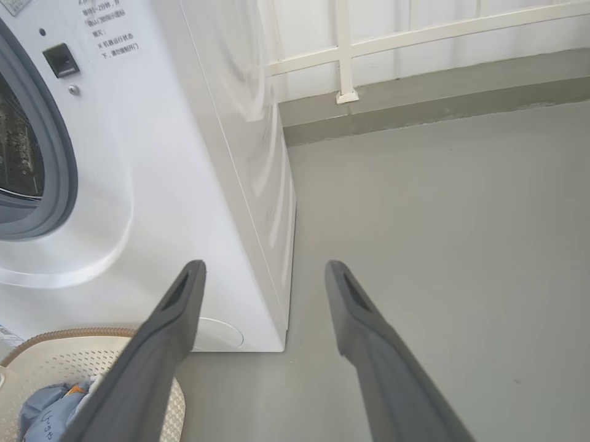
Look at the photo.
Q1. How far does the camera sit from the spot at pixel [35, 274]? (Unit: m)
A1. 0.38 m.

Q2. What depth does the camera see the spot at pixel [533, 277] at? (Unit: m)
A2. 0.52 m.

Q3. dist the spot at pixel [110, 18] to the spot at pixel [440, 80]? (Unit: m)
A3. 1.03 m.

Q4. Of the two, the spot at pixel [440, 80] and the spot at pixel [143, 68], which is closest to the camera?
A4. The spot at pixel [143, 68].

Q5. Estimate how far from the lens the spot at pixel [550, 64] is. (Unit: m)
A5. 0.92 m.

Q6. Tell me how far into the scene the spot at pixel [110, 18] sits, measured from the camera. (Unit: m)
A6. 0.18 m.

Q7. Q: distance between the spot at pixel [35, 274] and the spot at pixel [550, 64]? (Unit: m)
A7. 1.33 m.

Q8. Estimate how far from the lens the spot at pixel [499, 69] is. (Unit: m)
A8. 0.96 m.

